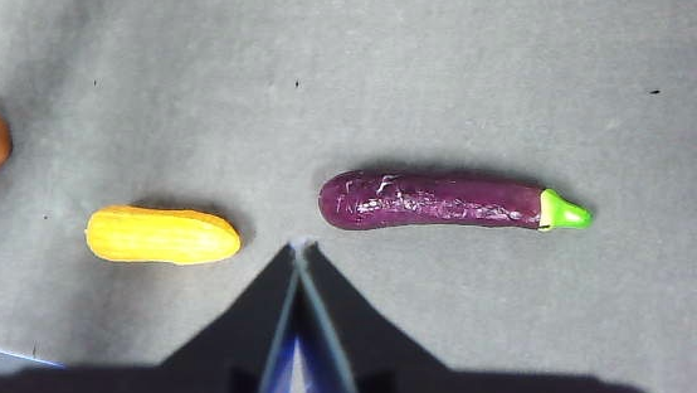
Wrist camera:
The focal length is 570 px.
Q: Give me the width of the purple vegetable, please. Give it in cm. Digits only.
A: 3.2
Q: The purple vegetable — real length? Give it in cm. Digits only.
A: 15.5
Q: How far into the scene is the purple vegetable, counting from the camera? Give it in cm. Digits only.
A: 37.9
